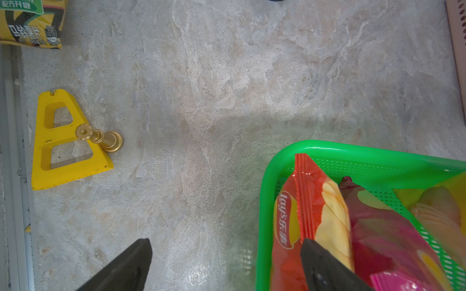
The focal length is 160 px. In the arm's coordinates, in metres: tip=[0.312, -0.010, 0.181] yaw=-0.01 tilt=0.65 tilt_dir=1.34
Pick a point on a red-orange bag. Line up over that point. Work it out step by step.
Red-orange bag: at (309, 195)
Going straight down, the gripper lands at: (208, 204)
Gap right in the image ~ 0.060 m
Gap up in the image ~ 0.025 m
Image right, in the arm's axes = (cos(yaw), sin(yaw)) = (cos(-0.01), sin(-0.01)) = (1.000, -0.010)
Image up, in the arm's axes = (-sin(yaw), cos(yaw)) = (0.010, 1.000)
Move = gap right * image right + gap up * image up = 0.060 * (1.000, -0.010) + 0.025 * (0.010, 1.000) = (0.060, 0.024) m
Target = tip + move = (0.312, -0.010) + (0.060, 0.024) = (0.372, 0.014) m
Length of the move = sqrt(0.060**2 + 0.024**2) = 0.065 m
Lined up already (within 0.02 m)? 0.065 >= 0.02, so no
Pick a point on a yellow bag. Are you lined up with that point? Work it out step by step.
Yellow bag: at (44, 13)
Going straight down, the gripper lands at: (208, 204)
Gap right in the image ~ -0.212 m
Gap up in the image ~ 0.230 m
Image right, in the arm's axes = (cos(yaw), sin(yaw)) = (cos(-0.01), sin(-0.01)) = (1.000, -0.010)
Image up, in the arm's axes = (-sin(yaw), cos(yaw)) = (0.010, 1.000)
Move = gap right * image right + gap up * image up = -0.212 * (1.000, -0.010) + 0.230 * (0.010, 1.000) = (-0.210, 0.232) m
Target = tip + move = (0.312, -0.010) + (-0.210, 0.232) = (0.102, 0.222) m
Length of the move = sqrt((-0.210)**2 + 0.232**2) = 0.313 m
Lined up (within 0.02 m)? 0.313 >= 0.02, so no
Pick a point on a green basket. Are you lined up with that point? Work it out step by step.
Green basket: at (382, 170)
Going straight down, the gripper lands at: (208, 204)
Gap right in the image ~ 0.239 m
Gap up in the image ~ 0.047 m
Image right, in the arm's axes = (cos(yaw), sin(yaw)) = (cos(-0.01), sin(-0.01)) = (1.000, -0.010)
Image up, in the arm's axes = (-sin(yaw), cos(yaw)) = (0.010, 1.000)
Move = gap right * image right + gap up * image up = 0.239 * (1.000, -0.010) + 0.047 * (0.010, 1.000) = (0.239, 0.045) m
Target = tip + move = (0.312, -0.010) + (0.239, 0.045) = (0.551, 0.035) m
Length of the move = sqrt(0.239**2 + 0.045**2) = 0.243 m
Lined up (within 0.02 m)? 0.243 >= 0.02, so no
